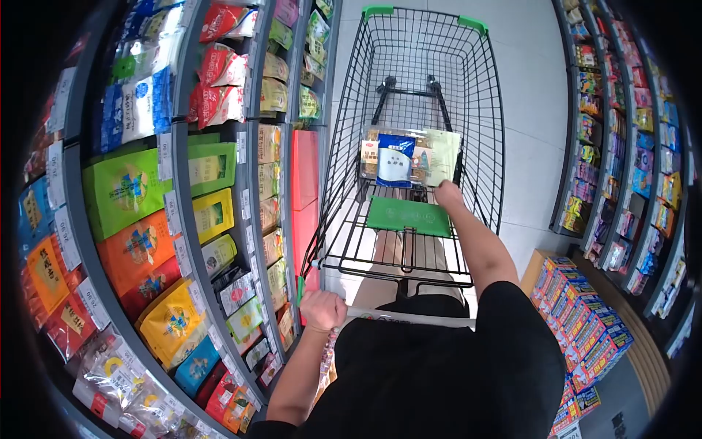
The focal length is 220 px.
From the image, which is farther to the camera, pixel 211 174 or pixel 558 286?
pixel 558 286

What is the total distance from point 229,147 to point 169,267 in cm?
41.4

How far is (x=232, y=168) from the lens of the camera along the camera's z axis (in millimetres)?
629

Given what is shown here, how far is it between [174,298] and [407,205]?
2.471ft

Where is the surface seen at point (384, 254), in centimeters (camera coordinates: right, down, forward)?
(11.6, 10.5, 115.0)

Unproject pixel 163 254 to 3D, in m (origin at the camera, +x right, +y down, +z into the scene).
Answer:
(-0.449, 0.045, 0.354)

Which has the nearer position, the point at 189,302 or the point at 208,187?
the point at 189,302

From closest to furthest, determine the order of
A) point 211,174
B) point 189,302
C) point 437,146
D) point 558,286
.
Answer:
point 189,302
point 211,174
point 437,146
point 558,286

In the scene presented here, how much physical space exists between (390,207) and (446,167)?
0.306m

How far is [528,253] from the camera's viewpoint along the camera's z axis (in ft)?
4.401

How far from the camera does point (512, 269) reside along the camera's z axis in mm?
354

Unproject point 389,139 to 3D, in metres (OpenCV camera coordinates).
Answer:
(0.099, -0.334, 0.738)

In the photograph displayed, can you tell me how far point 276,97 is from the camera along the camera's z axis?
0.716 metres

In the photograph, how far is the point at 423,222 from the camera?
0.668m

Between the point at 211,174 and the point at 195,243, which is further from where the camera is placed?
the point at 211,174

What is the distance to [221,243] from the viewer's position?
0.699 metres

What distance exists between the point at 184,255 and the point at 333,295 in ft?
1.260

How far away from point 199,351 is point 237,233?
44.9 centimetres

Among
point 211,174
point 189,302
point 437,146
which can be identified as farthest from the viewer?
point 437,146

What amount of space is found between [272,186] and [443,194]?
666 millimetres

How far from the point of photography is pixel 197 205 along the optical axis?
53.7 cm

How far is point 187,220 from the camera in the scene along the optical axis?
0.400 m

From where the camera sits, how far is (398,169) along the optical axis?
0.783 m
